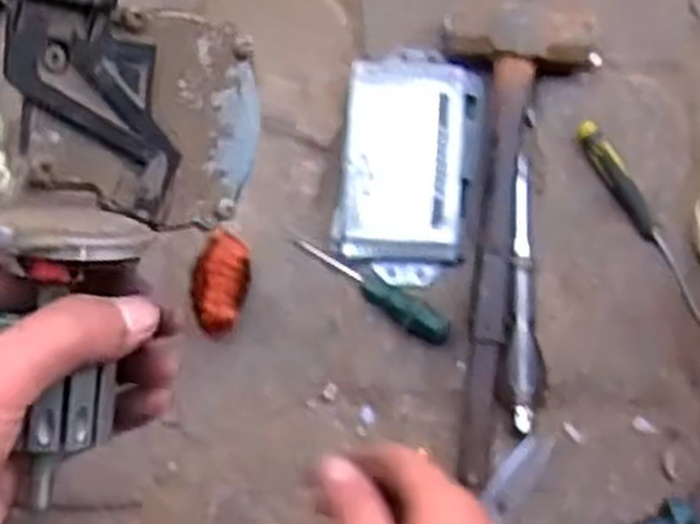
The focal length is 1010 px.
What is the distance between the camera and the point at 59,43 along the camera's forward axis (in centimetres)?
28.6

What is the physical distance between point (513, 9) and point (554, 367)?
242mm

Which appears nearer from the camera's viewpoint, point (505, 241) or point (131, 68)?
point (131, 68)

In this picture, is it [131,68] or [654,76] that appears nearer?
[131,68]

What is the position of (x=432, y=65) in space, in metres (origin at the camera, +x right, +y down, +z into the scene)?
(0.056, -0.134, 0.690)

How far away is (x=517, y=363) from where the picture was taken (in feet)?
2.175

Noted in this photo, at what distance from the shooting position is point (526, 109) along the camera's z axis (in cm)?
68.8

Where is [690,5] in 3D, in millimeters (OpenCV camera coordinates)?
(238, -179, 703)

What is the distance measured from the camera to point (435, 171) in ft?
2.223

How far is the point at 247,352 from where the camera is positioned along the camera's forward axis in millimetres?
685

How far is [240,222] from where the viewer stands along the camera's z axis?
2.293 feet

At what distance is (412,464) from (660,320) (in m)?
0.284

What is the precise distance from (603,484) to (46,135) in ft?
1.600

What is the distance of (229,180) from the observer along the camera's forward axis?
340mm

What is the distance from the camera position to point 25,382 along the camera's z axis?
0.277 meters

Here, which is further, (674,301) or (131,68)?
(674,301)

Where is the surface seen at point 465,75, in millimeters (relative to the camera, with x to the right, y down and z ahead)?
(78, -127, 686)

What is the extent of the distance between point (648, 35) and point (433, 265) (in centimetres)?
22.2

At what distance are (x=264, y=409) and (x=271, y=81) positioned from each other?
0.227m

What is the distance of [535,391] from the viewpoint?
66.7cm

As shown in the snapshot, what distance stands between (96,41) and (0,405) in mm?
105
